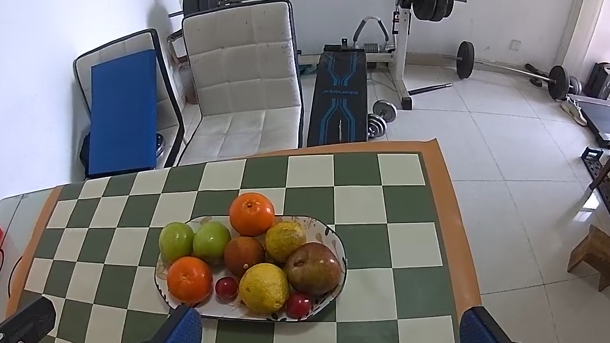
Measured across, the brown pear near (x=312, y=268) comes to 6.3 centimeters.
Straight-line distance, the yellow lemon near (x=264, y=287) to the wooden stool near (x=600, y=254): 137.5 centimeters.
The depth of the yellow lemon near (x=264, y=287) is 35.0 centimeters.
